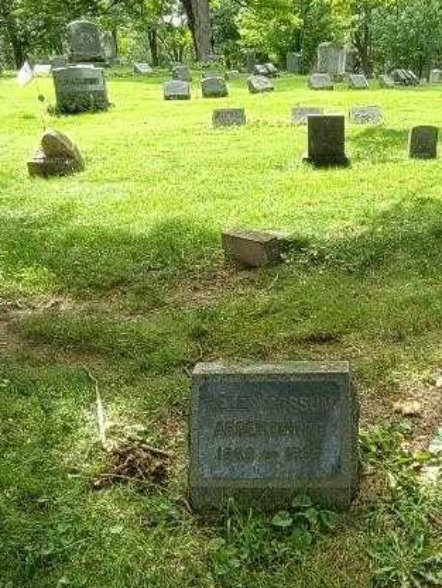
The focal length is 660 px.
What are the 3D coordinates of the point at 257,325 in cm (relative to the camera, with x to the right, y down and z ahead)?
(29, 25, 494)

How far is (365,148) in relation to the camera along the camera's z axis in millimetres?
11024

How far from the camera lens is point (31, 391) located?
4.37 m

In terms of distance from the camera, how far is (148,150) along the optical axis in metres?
12.0

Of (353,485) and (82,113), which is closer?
(353,485)

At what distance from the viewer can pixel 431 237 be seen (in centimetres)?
643

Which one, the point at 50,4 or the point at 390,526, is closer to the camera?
the point at 390,526

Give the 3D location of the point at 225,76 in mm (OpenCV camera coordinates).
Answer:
(372, -8182, 26795)

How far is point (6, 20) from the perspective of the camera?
45621 millimetres

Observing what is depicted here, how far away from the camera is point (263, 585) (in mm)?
2643

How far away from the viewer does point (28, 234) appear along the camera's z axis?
7.50 metres

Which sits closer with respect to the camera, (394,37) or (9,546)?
(9,546)

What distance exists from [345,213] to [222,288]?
7.42 ft

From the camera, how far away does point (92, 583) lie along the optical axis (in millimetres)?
2785

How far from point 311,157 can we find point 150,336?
5790mm

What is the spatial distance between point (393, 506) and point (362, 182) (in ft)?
21.0

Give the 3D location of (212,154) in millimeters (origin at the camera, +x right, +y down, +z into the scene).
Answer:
(-59, -2247, 11417)

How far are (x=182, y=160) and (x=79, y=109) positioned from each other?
23.3 feet

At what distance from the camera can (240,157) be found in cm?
1094

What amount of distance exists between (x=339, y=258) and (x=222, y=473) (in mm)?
3395

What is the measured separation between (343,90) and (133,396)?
64.5 feet

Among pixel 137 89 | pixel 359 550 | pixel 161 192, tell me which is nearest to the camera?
pixel 359 550

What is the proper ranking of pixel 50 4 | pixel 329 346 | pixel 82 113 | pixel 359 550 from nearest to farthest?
1. pixel 359 550
2. pixel 329 346
3. pixel 82 113
4. pixel 50 4
